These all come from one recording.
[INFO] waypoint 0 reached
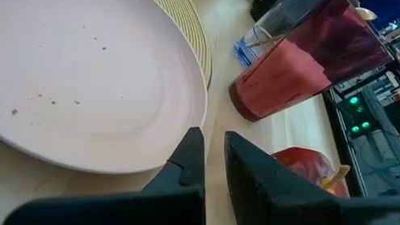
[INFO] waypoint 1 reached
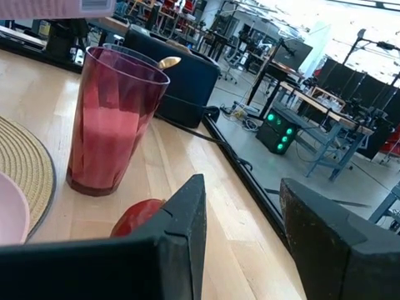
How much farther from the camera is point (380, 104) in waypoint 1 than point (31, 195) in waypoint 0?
377 cm
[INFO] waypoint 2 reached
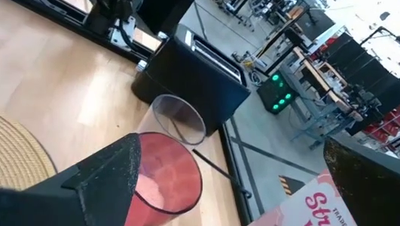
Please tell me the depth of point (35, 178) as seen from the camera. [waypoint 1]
About 32 cm
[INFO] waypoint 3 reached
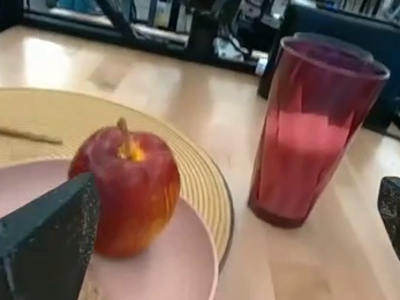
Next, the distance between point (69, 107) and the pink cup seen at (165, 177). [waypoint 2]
About 24 cm
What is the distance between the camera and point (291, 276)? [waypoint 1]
About 35 cm
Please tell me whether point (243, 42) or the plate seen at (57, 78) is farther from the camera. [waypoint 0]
Point (243, 42)
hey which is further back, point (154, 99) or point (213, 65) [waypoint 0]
Point (213, 65)
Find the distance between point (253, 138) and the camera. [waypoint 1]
About 380 cm
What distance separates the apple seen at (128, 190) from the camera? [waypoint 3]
About 23 cm
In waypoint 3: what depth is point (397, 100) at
About 59 cm
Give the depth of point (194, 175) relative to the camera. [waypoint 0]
About 7 cm
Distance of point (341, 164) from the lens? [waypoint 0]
About 48 cm
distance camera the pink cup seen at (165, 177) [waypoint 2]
About 30 cm
